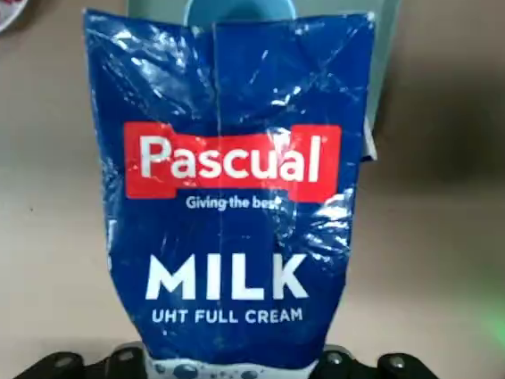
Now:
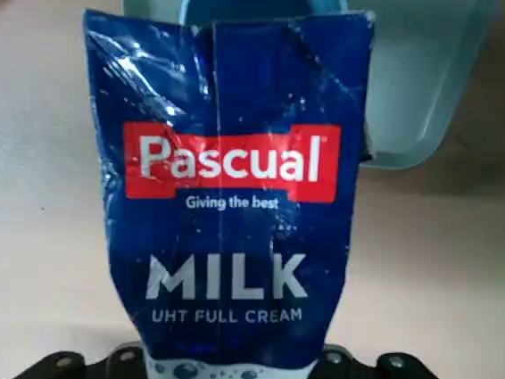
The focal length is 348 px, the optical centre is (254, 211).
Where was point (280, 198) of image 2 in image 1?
moved
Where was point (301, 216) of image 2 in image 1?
moved
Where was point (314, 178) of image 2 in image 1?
moved
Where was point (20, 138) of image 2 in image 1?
[22, 141]
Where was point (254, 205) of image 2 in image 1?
moved
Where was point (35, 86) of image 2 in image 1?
[43, 95]
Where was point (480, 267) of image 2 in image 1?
[419, 249]
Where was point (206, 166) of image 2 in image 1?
moved
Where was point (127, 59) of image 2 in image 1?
moved
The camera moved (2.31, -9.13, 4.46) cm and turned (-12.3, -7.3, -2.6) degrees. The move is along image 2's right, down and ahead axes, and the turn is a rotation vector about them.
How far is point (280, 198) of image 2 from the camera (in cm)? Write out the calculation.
Same point in image 1: it moved, so can't triangulate
Depth by eye ≈ 7.1 cm
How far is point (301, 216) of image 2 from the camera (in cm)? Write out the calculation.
Same point in image 1: it moved, so can't triangulate
Depth by eye ≈ 7.2 cm
